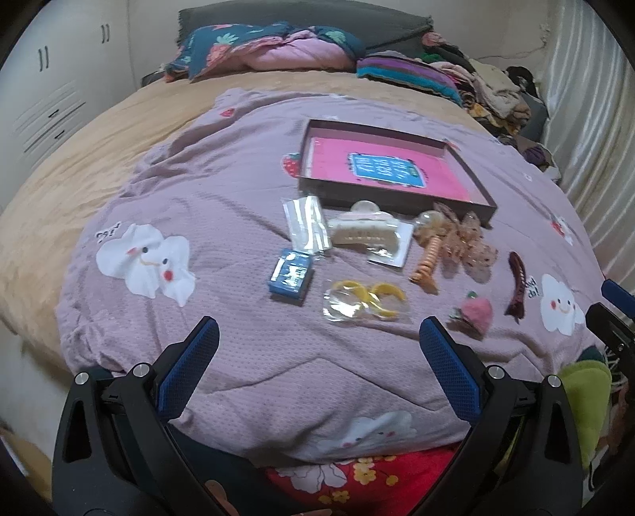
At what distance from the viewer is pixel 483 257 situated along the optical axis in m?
0.241

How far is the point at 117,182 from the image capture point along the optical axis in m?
0.335

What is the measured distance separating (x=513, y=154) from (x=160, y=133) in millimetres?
1101

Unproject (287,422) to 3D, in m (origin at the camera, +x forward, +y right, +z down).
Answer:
(0.165, -0.024, 0.139)

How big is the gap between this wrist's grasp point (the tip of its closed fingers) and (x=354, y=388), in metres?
0.099

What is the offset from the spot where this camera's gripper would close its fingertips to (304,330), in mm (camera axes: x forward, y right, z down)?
(76, -10, 33)

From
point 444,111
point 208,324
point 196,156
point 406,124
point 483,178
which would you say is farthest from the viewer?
point 444,111

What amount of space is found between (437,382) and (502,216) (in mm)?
329

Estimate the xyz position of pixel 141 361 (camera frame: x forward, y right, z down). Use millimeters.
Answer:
(166, -162, 100)

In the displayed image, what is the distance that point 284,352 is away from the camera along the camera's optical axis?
7.66 inches

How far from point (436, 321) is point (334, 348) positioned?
0.116 metres

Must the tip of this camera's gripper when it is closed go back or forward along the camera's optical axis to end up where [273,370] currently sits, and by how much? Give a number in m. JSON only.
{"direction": "forward", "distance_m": 0.055}

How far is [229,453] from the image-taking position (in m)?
0.159

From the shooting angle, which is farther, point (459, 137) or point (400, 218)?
point (459, 137)

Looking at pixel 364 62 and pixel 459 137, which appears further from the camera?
pixel 364 62

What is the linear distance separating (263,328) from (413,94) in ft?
3.937

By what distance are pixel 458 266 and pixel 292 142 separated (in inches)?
13.55

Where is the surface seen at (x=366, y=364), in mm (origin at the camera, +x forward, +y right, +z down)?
(189, 43, 94)

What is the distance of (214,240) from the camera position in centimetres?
25.9

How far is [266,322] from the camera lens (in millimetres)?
210

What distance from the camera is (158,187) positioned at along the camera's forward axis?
0.321 m

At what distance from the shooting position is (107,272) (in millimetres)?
199

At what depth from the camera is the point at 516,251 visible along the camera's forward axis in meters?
0.292

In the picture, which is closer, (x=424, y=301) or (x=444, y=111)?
(x=424, y=301)

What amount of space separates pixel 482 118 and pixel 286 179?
182.1 centimetres

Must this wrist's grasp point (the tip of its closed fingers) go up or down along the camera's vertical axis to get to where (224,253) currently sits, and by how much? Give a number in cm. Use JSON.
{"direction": "up", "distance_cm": 3.5}

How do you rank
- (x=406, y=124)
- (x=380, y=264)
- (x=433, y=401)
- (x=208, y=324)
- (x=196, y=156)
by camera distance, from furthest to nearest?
(x=406, y=124)
(x=196, y=156)
(x=380, y=264)
(x=433, y=401)
(x=208, y=324)
